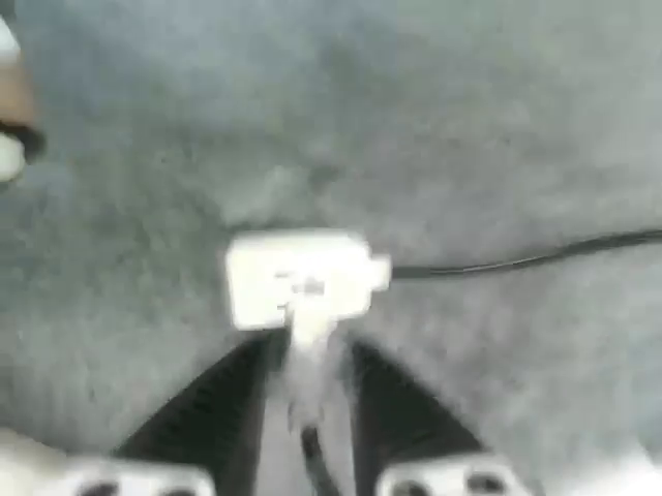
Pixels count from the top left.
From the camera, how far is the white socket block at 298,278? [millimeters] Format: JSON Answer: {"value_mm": 153}
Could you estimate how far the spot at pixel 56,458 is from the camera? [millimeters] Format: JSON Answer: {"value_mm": 223}
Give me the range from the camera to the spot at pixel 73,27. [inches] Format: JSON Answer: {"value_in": 5.6}
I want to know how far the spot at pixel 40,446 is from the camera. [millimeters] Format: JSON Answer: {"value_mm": 223}
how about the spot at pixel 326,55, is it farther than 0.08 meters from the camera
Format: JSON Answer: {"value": true}
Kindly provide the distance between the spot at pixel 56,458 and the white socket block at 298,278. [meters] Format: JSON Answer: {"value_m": 0.167}
